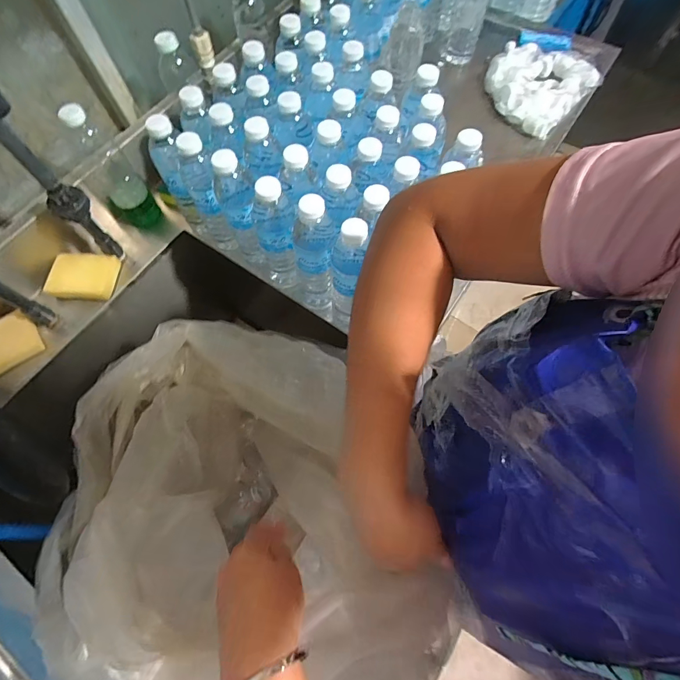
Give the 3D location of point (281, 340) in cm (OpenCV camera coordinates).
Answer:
(-7.9, 0.0, 51.4)

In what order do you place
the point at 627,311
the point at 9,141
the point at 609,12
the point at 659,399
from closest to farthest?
the point at 659,399 → the point at 627,311 → the point at 9,141 → the point at 609,12

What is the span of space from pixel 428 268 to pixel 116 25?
28.13 inches

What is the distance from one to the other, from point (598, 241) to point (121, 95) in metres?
0.80

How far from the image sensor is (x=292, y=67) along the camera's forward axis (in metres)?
0.56

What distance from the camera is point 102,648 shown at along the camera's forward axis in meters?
0.30

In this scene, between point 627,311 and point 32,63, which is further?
point 32,63

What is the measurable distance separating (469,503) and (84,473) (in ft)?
1.71

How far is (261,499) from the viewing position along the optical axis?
0.51 meters

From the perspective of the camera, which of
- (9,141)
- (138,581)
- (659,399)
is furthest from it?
(9,141)

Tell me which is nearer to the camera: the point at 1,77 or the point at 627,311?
the point at 627,311

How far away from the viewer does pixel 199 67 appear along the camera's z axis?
0.61 metres

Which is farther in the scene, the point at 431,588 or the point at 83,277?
the point at 83,277

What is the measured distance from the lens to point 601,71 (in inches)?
31.10

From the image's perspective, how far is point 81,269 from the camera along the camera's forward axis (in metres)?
0.63

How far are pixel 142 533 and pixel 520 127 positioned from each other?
36.10 inches

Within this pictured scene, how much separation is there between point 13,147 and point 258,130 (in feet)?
0.95

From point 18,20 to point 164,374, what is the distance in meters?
0.55

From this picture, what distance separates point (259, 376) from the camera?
1.718ft

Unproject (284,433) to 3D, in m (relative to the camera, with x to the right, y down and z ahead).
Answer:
(-0.074, 0.124, 0.504)

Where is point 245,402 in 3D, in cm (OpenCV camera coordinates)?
(-13.2, 8.7, 53.4)

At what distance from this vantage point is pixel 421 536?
0.28 meters

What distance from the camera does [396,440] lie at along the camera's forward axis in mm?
274
